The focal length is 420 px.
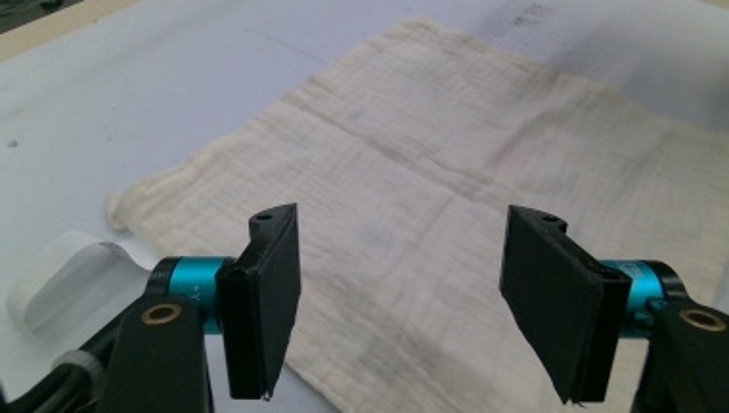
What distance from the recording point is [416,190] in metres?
0.251

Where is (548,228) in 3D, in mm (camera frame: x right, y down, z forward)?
(39, 5, 88)

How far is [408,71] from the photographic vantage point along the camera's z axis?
13.11 inches

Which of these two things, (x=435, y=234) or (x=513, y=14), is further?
(x=513, y=14)

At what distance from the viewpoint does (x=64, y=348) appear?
0.181 m

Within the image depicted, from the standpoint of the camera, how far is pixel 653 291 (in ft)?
0.246

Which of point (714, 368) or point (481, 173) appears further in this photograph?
point (481, 173)

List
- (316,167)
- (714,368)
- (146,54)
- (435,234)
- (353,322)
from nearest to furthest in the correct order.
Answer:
(714,368) → (353,322) → (435,234) → (316,167) → (146,54)

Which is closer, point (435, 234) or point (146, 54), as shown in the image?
point (435, 234)

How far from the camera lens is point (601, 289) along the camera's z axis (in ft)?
0.224

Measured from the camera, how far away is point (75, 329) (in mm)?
187

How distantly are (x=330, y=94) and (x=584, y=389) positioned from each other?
0.269 metres

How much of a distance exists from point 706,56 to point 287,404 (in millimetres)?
446

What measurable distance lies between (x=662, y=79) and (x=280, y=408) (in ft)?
1.249

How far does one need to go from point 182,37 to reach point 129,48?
4.3 cm

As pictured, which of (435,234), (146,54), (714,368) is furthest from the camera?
(146,54)

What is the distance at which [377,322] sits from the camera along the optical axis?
0.645 feet

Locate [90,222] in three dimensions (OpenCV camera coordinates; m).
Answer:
(-0.150, 0.009, 0.224)

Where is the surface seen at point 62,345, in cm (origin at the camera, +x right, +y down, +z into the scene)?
(-13.6, 6.2, 18.2)

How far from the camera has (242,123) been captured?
11.06 inches

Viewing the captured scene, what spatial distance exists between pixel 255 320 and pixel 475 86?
0.971ft

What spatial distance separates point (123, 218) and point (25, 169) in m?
0.079

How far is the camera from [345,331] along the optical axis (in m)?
0.193
